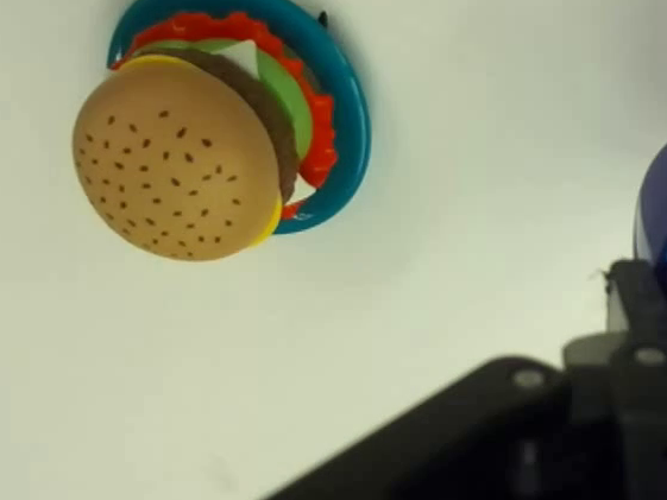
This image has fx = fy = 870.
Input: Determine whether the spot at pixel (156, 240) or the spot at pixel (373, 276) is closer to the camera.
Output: The spot at pixel (156, 240)
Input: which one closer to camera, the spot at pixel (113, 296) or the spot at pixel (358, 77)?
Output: The spot at pixel (358, 77)
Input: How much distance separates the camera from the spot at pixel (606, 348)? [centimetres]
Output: 13.7 cm
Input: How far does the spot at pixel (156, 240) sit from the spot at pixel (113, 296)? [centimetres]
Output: 12.5 cm
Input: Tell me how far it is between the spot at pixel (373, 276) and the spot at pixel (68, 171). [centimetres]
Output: 12.9 cm
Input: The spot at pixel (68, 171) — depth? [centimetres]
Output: 37.2 cm
